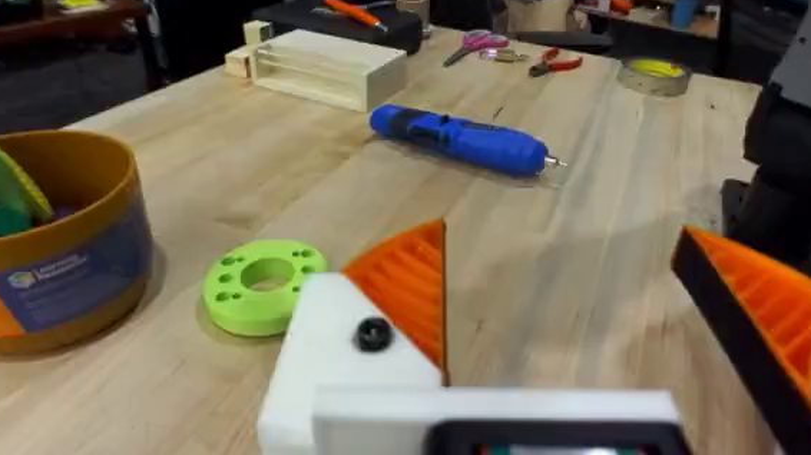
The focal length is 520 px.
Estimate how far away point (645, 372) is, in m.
0.351
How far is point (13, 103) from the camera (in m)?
2.508
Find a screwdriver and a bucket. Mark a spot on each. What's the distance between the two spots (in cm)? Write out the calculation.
Screwdriver: pixel (463, 140), depth ≈ 55.1 cm
Bucket: pixel (55, 255), depth ≈ 29.5 cm
Gap in the image plane ≈ 26.2 cm
Depth gap = 55.1 - 29.5 = 25.6 cm
Distance = √(gap in the image plane² + depth gap²) = √(26.2² + 25.6²) = 36.6 cm
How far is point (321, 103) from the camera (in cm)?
68.7
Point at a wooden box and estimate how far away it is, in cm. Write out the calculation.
Pixel: (320, 67)
Opposite edges: (250, 54), (403, 85)
Size in the image = √((403 - 250)² + (85 - 54)²) = 156 px
Physical size ≈ 21.4 cm
Depth = focal length × physical size / size in the image = 520 × 21.4 / 156 = 71.3 cm
